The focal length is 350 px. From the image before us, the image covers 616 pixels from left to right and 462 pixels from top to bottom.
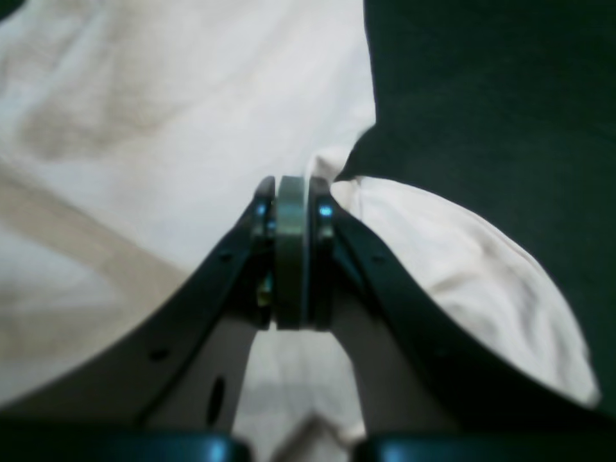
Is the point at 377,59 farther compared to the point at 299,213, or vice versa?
the point at 377,59

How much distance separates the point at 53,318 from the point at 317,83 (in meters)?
0.150

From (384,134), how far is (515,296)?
0.320ft

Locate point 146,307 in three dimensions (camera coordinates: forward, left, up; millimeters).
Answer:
(142, 66, -31)

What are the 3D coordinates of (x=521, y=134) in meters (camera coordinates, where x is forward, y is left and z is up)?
(0.179, -0.107, 0.049)

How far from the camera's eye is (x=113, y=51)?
0.146 metres

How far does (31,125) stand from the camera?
13.7 cm

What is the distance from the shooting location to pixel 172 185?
0.145 m

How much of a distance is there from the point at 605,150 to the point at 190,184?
210 millimetres

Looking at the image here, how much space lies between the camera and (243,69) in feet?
0.511

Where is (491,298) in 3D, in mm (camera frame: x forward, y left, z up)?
(163, -84, -31)

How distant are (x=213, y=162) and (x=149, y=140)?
2.8 cm

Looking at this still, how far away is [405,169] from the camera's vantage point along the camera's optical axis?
0.558 feet

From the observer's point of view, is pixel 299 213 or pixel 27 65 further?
pixel 27 65

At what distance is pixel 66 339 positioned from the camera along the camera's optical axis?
5.46 inches

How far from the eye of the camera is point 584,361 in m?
0.181

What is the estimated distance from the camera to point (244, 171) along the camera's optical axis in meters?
0.150

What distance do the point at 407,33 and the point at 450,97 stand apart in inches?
1.44

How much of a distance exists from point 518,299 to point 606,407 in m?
0.093

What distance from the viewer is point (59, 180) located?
0.136 m

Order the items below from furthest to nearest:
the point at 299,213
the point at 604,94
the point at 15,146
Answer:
the point at 604,94, the point at 15,146, the point at 299,213

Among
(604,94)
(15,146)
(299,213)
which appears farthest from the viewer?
(604,94)
